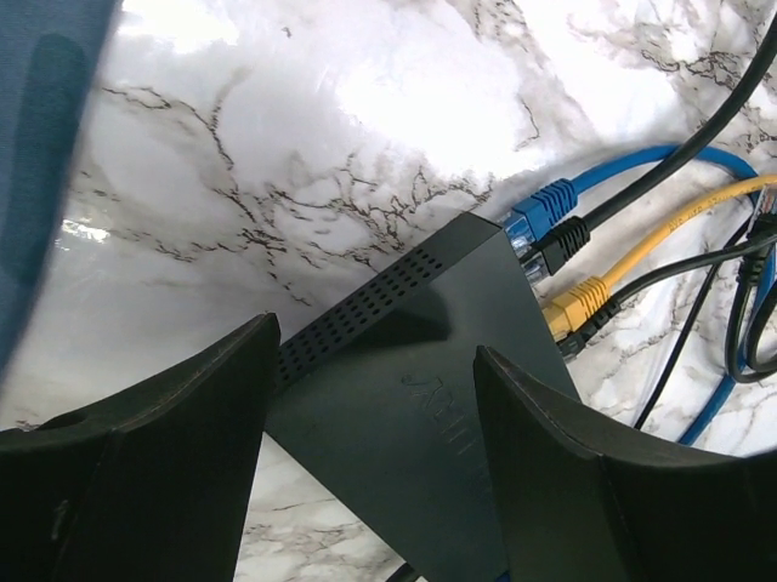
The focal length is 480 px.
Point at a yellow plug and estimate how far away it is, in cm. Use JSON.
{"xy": [567, 309], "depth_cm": 18.7}
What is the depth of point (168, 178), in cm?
13.4
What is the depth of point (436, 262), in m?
0.156
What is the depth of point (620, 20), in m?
0.166
